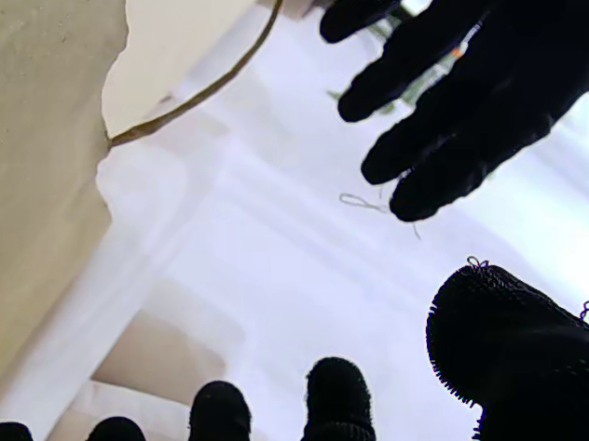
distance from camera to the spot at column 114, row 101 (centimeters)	53
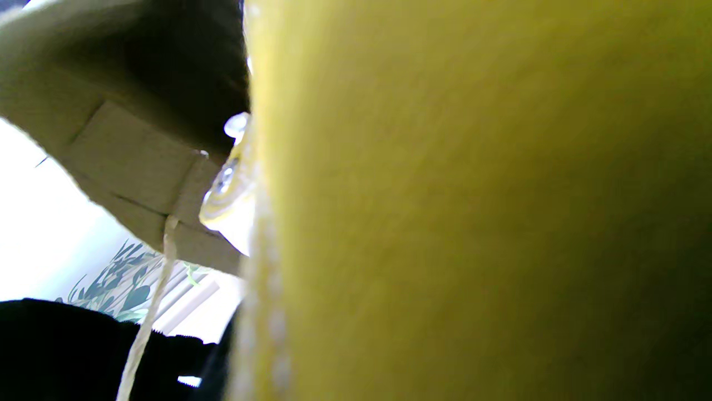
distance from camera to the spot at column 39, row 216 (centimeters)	79
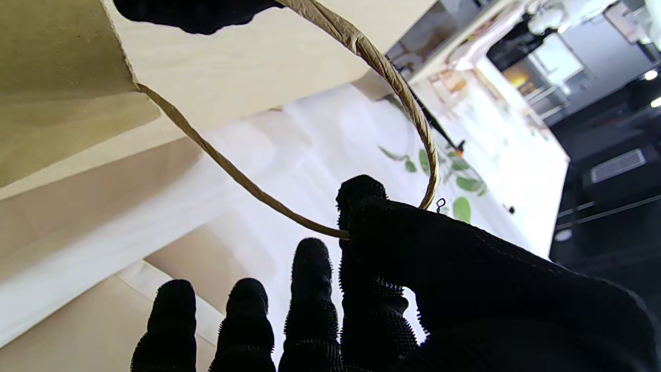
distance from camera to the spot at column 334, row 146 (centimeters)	74
